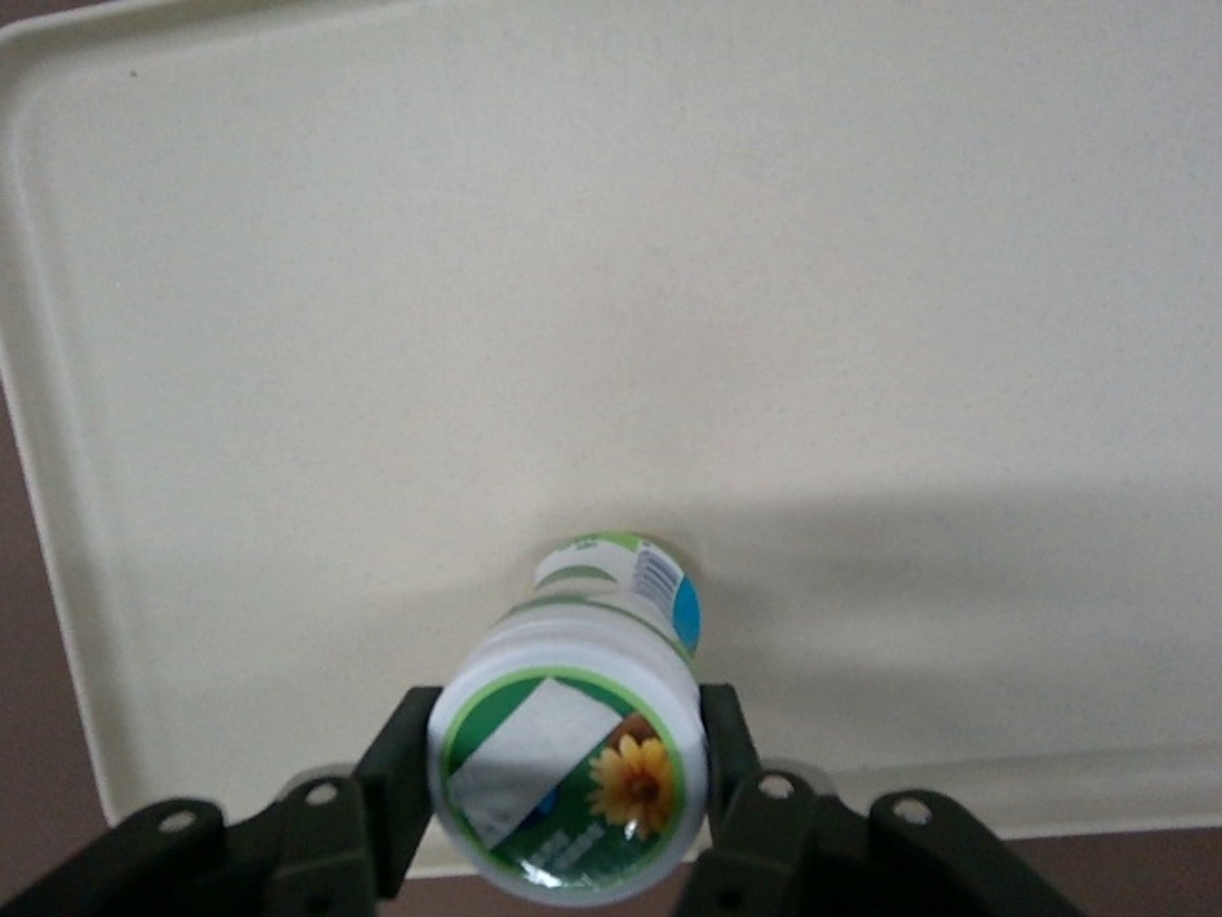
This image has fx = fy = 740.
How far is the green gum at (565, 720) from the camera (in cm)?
13.6
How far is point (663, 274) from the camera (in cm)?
21.3
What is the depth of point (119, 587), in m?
0.24
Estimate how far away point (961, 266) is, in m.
0.20
